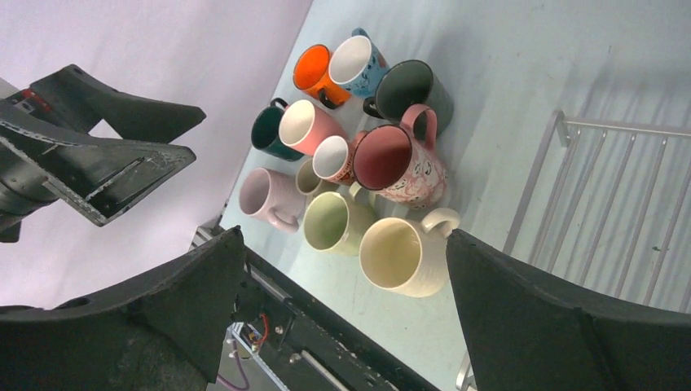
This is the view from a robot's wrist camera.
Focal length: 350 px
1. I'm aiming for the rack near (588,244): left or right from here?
From the hand's current position, the rack near (588,244) is to the right.
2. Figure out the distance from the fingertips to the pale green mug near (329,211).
The pale green mug near (329,211) is located 385 millimeters from the end effector's fingertips.
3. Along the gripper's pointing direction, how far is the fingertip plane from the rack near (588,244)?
The forward distance from the fingertips along the approach axis to the rack near (588,244) is 116 millimeters.
